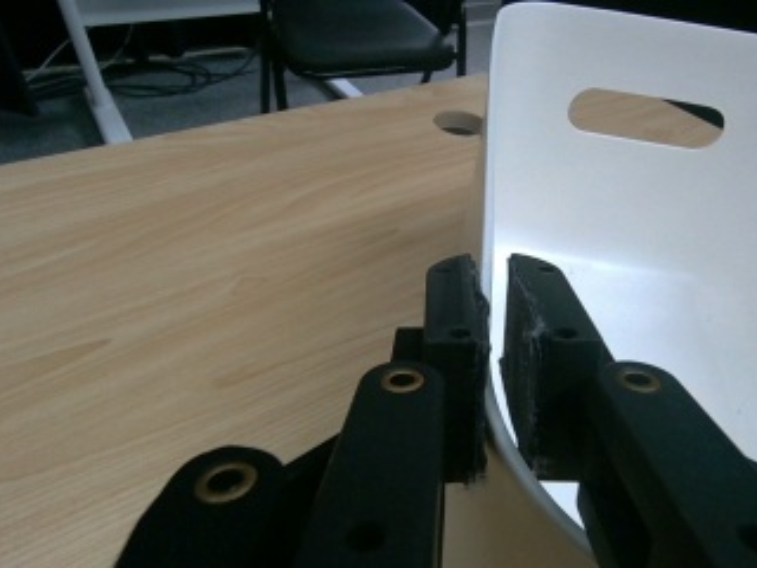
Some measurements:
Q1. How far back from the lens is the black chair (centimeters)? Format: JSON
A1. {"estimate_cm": 101.7}

